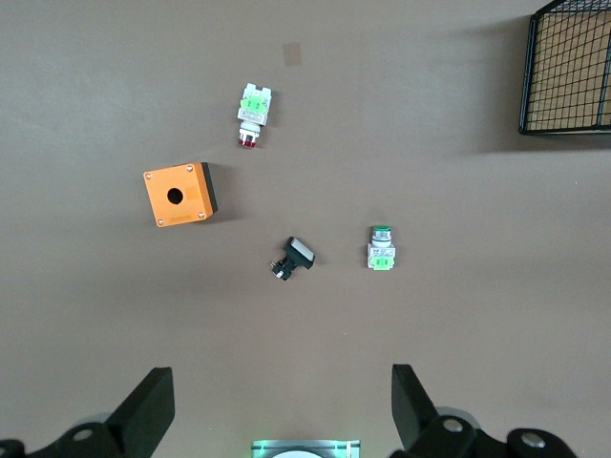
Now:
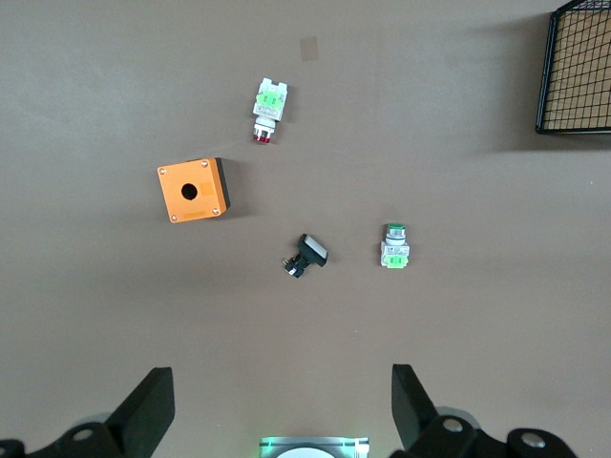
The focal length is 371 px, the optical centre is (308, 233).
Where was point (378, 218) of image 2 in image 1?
[364, 221]
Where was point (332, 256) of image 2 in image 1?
[319, 258]
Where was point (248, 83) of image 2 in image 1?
[233, 89]
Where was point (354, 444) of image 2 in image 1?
[346, 447]
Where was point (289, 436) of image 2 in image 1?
[281, 439]
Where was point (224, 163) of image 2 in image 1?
[211, 168]
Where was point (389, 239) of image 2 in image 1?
[375, 240]
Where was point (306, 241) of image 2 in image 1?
[293, 244]
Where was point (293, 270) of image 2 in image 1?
[280, 273]
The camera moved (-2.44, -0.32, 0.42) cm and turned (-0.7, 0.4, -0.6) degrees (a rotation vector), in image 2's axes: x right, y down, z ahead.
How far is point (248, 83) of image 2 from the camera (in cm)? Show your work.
Match in image 1: (233, 89)
Lens distortion: small
Without the rotation = (233, 89) rotated by (0.7, -0.4, 0.6) degrees = (231, 83)
Shift in x = 231 − 248 = -17 px
Pixels from centre = 231 − 308 = -77 px
Depth = (focal length × move right − pixels from centre × move ahead) ÷ shift = (371 × (-2.44) − (-77) × 0.42) ÷ (-17) = (-905.24 − (-32.34)) ÷ (-17) = -872.9 ÷ (-17) = 51.3 cm
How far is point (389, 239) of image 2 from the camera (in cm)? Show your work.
Match in image 1: (375, 240)
Lens distortion: small
Without the rotation = (375, 240) rotated by (0.7, -0.4, 0.6) degrees = (372, 236)
Shift in x = 372 − 389 = -17 px
Pixels from centre = 372 − 308 = 64 px
Depth = (focal length × move right − pixels from centre × move ahead) ÷ shift = (371 × (-2.44) − 64 × 0.42) ÷ (-17) = (-905.24 − 26.88) ÷ (-17) = -932.12 ÷ (-17) = 54.8 cm
